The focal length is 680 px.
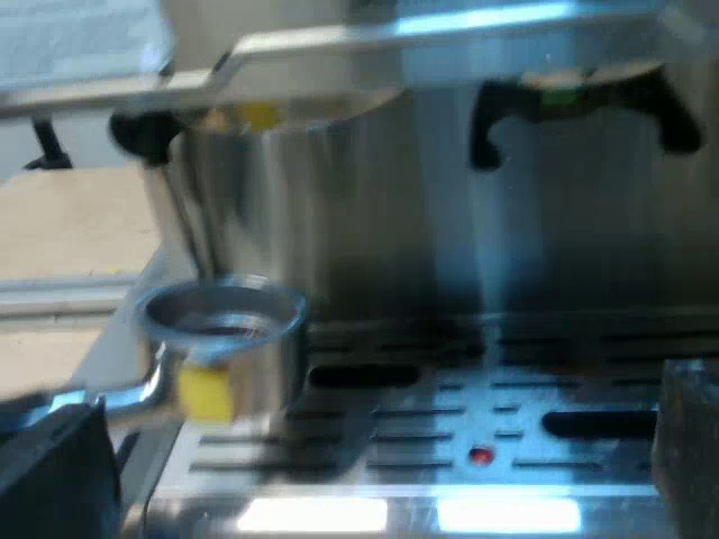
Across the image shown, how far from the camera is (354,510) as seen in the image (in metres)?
0.291

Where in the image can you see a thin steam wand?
[185, 225]

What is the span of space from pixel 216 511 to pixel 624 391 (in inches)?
7.75

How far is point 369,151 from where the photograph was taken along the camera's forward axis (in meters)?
0.379

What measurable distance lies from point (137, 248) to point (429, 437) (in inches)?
14.98

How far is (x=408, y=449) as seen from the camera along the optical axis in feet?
1.037

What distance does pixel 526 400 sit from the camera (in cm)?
33.5

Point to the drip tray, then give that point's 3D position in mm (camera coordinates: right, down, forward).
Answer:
(449, 427), at (38, 69, 325)

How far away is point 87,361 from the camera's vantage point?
15.62 inches

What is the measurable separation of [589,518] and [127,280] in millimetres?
391

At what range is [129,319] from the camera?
0.426m

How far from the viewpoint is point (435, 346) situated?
0.378 metres

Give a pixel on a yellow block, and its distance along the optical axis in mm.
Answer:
(208, 393), 274 mm

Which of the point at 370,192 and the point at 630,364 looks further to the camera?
the point at 370,192

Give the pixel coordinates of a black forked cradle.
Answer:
(584,107)

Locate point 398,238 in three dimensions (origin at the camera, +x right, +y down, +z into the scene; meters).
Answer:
(0.017, -0.026, 0.404)

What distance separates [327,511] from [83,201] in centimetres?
52.1

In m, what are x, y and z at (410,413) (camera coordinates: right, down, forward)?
(0.020, 0.064, 0.335)

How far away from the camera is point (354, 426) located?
33.3 centimetres

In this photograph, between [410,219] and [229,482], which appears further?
[410,219]

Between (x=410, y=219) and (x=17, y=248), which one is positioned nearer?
(x=410, y=219)
